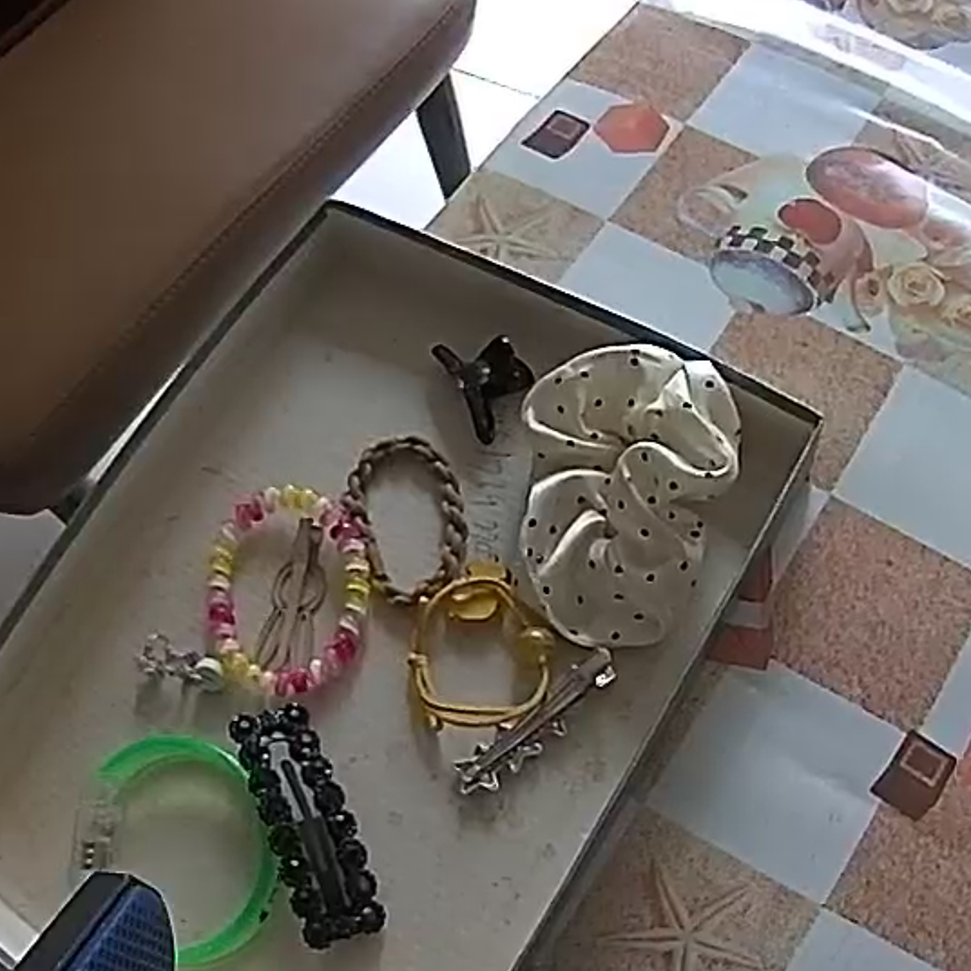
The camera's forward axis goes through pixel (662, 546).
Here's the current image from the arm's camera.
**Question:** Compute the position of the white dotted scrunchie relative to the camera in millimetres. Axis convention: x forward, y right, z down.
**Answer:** (370, -2, -46)

